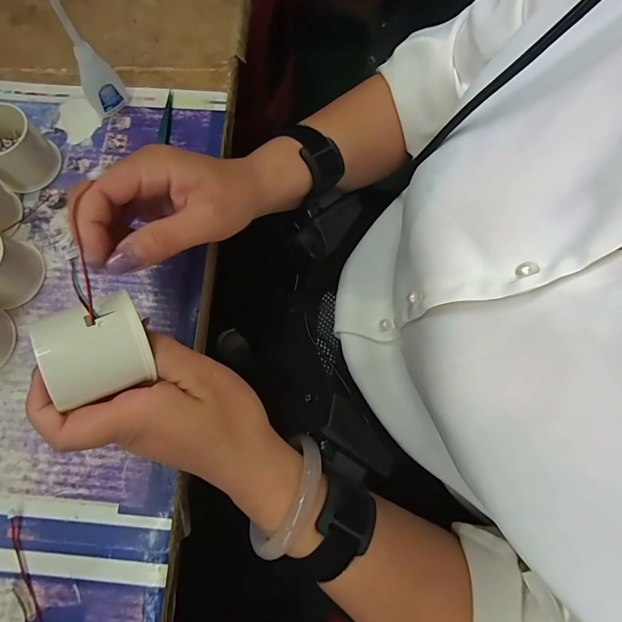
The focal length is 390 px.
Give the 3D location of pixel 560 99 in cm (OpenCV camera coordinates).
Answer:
(11.7, -10.3, 19.4)

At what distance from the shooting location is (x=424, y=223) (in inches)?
9.71

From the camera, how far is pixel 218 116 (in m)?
0.338

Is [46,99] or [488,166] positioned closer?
[488,166]

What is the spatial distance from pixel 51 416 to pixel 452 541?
26.1cm

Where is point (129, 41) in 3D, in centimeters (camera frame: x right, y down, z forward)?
(-18.6, -27.5, 34.6)

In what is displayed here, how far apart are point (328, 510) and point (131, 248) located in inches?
7.13

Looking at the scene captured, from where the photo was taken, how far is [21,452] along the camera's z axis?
10.18 inches

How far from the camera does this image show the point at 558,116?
19.5 centimetres

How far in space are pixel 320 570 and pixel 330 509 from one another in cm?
3.4

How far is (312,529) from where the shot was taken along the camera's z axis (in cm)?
23.0

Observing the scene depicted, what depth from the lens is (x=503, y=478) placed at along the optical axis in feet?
0.691

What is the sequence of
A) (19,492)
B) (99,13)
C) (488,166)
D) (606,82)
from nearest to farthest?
(606,82), (488,166), (19,492), (99,13)

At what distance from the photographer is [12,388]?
0.265m

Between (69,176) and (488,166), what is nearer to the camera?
(488,166)

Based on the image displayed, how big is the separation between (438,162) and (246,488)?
226 millimetres

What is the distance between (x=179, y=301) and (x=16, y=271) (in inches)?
4.70

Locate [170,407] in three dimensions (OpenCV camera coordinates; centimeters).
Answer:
(-7.4, 4.8, 19.5)

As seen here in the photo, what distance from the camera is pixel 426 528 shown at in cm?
28.8

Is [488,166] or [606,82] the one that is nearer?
[606,82]

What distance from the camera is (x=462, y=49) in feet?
0.889

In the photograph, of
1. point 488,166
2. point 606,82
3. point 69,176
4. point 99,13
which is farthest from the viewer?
point 99,13

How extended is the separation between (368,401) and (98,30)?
0.444 m
